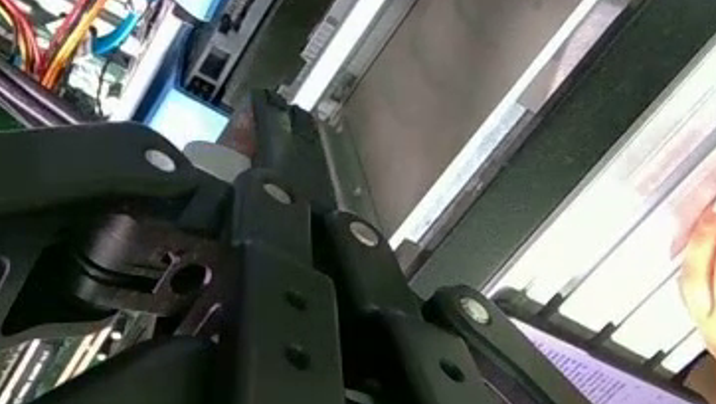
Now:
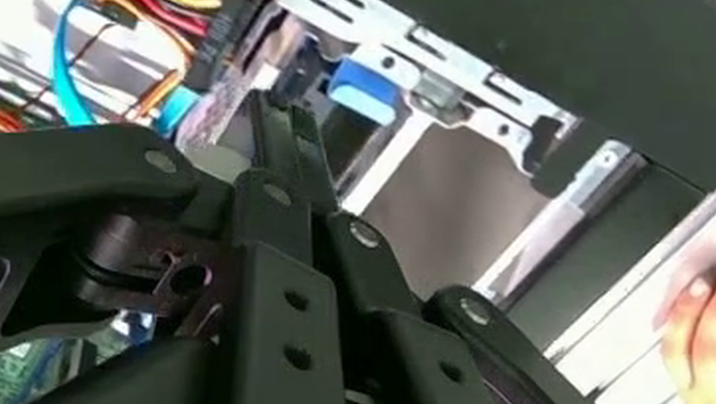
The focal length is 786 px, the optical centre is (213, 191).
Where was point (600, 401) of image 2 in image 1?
[616, 335]
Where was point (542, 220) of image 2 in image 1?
[580, 14]
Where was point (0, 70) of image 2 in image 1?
out of view
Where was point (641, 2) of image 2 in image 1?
out of view
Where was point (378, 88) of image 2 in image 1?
out of view
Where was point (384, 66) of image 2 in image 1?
out of view
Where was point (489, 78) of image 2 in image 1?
out of view
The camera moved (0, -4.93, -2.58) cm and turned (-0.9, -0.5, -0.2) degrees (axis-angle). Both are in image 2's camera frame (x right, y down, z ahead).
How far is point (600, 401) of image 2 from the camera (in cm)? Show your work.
Same point in image 1: (616, 335)
Lens distortion: small
Without the rotation = (616, 335) rotated by (0.9, 0.5, 0.2) degrees = (623, 324)
Disparity in y = 324 - 401 = -77 px
Pixels from centre = 324 - 191 = 133 px
Depth = (focal length * move down - pixels from centre * move ahead) / disparity = (786 * (-4.93) - 133 * (-2.58)) / (-77) = (-3874.98 - (-343.14)) / (-77) = -3531.84 / (-77) = 45.9 cm
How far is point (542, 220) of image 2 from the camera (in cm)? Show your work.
Same point in image 1: (580, 14)
Lens distortion: small
Without the rotation = (580, 14) rotated by (0.9, 0.5, 0.2) degrees = (590, 2)
Disparity in y = 2 - 220 = -218 px
Pixels from centre = 2 - 191 = -189 px
Depth = (focal length * move down - pixels from centre * move ahead) / disparity = (786 * (-4.93) - (-189) * (-2.58)) / (-218) = (-3874.98 - 487.62) / (-218) = -4362.6 / (-218) = 20.0 cm
